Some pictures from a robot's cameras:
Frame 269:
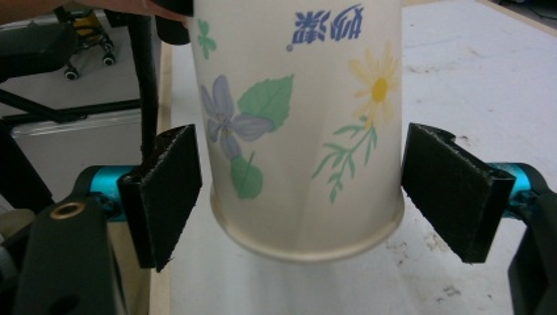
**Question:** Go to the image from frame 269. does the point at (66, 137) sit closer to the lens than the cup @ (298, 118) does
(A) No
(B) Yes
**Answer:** (A)

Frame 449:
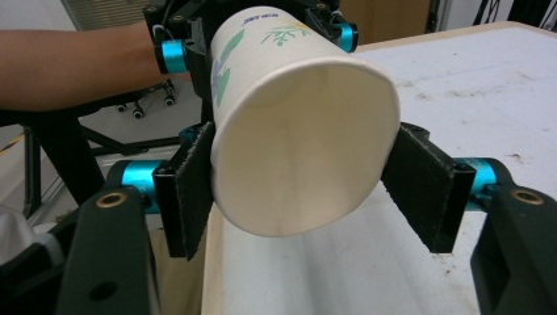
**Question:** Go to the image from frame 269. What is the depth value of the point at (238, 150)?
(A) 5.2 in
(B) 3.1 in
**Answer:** (B)

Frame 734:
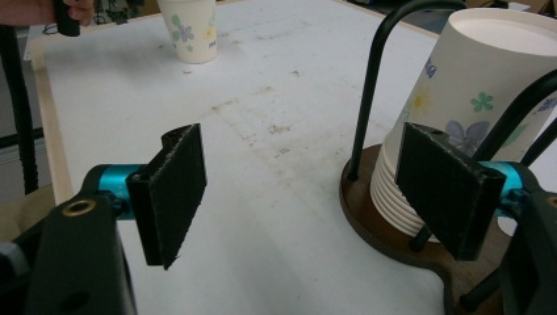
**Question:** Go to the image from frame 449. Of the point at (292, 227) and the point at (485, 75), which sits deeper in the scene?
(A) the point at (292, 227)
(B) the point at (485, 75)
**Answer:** (B)

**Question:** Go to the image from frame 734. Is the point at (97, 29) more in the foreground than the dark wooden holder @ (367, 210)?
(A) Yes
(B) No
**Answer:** (B)

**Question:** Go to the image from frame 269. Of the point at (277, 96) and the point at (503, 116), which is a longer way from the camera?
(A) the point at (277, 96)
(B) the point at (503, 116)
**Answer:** (B)

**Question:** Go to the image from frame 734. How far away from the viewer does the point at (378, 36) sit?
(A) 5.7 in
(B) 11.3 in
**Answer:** (A)

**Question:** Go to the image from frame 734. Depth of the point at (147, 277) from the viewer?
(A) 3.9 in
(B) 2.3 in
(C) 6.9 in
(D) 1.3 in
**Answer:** (C)

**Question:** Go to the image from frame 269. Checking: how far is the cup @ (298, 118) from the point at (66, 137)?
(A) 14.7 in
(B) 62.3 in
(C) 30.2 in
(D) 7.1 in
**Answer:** (B)

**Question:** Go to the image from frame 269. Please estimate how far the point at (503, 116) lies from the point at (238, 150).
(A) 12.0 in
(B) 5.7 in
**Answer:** (A)

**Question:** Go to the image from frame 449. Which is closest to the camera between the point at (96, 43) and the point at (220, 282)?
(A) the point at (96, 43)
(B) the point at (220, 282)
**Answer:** (B)

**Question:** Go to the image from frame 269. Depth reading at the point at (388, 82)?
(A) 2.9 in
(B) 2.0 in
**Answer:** (A)

